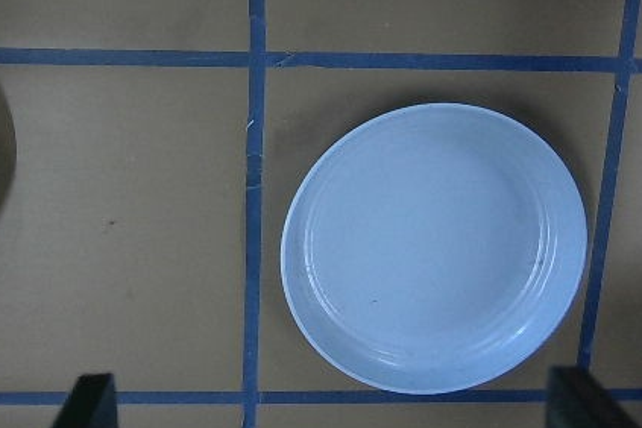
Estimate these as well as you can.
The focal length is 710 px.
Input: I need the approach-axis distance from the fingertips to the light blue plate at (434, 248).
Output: around 0.315 m
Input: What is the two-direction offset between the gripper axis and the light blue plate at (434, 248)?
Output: right 0.096 m, down 0.056 m
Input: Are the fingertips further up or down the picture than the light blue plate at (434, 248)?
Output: down
